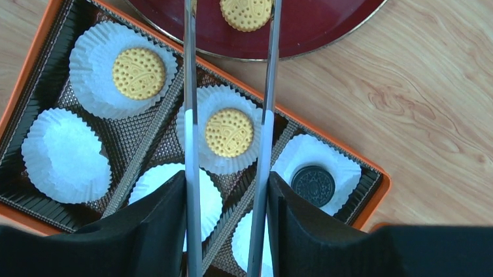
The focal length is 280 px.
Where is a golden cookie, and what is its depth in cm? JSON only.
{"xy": [229, 127], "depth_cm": 27.6}
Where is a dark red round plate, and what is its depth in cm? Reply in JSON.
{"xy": [325, 9], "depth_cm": 27.0}
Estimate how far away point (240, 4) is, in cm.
25.2
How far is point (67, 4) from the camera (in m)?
0.213
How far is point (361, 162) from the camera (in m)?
0.260
